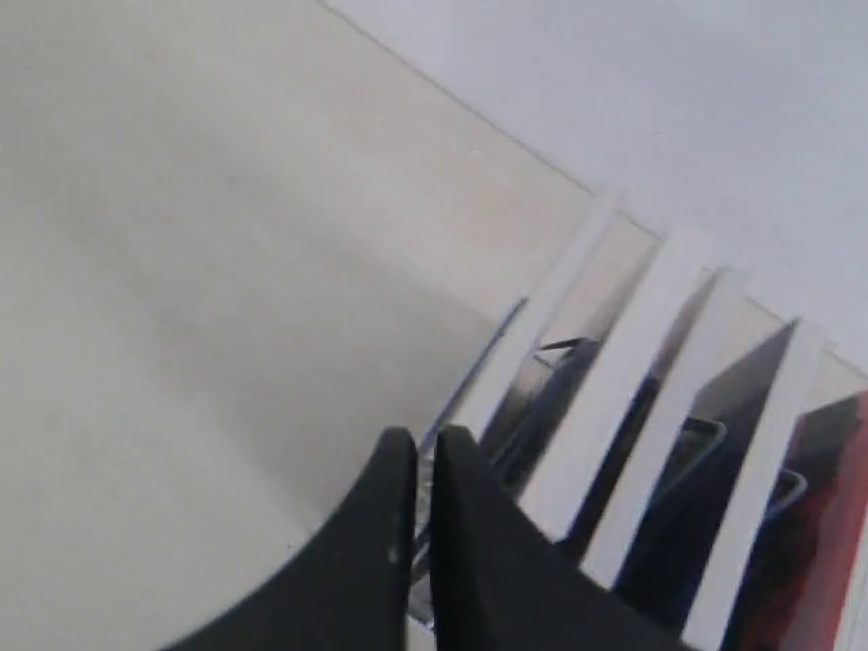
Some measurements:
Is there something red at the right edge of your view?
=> Yes, there is
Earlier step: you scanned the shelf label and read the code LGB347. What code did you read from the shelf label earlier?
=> LGB347
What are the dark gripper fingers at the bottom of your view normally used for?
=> Grasping objects
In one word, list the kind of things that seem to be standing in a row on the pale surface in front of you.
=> Books
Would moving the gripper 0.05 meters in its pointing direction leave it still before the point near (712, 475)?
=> yes
